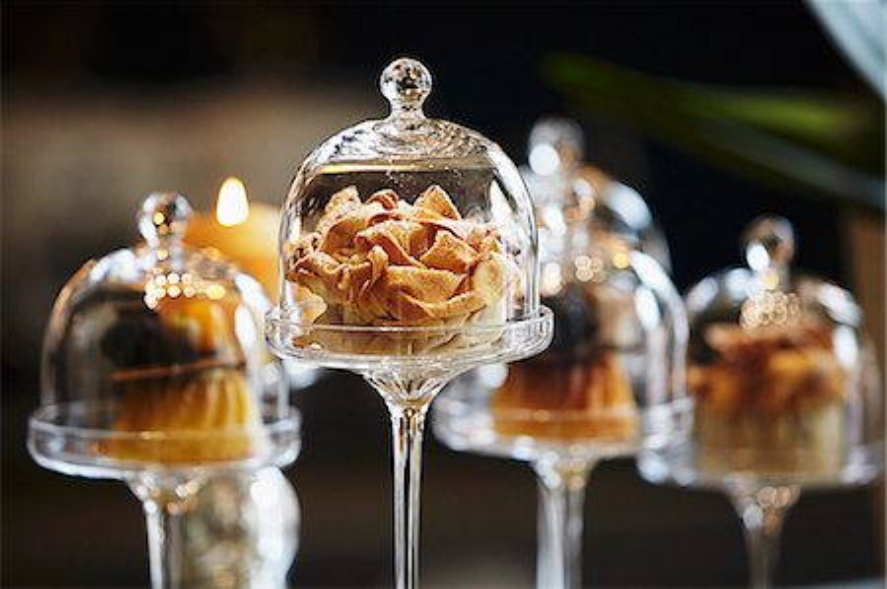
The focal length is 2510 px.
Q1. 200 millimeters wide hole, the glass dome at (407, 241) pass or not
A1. Yep.

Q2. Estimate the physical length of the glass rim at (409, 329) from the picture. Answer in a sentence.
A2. I'd put the glass rim at (409, 329) at 106 millimeters.

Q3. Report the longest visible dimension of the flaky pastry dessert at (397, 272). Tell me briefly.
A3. Around 81 millimeters long.

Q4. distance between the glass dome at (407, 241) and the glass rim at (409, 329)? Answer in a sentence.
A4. The distance is about 33 millimeters.

